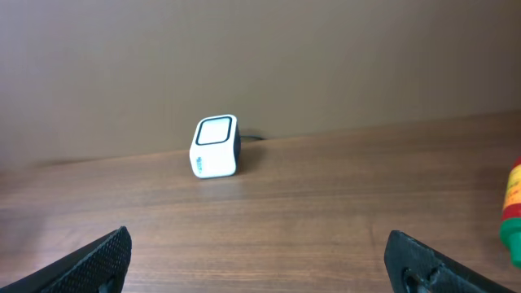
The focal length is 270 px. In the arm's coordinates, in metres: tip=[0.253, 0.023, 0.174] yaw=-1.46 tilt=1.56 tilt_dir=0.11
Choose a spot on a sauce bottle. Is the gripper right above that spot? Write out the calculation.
Sauce bottle: at (510, 225)
Where the gripper would land: below the image
Gap right in the image ~ 0.230 m
Gap up in the image ~ 0.136 m
Image right, in the arm's axes = (cos(yaw), sin(yaw)) = (cos(-1.46), sin(-1.46)) = (0.111, -0.994)
Image up, in the arm's axes = (-sin(yaw), cos(yaw)) = (0.994, 0.111)
Move = gap right * image right + gap up * image up = 0.230 * (0.111, -0.994) + 0.136 * (0.994, 0.111) = (0.161, -0.214) m
Target = tip + move = (0.253, 0.023) + (0.161, -0.214) = (0.414, -0.191) m
Length of the move = sqrt(0.161**2 + (-0.214)**2) = 0.268 m
Lined up (within 0.02 m)? 0.268 >= 0.02, so no
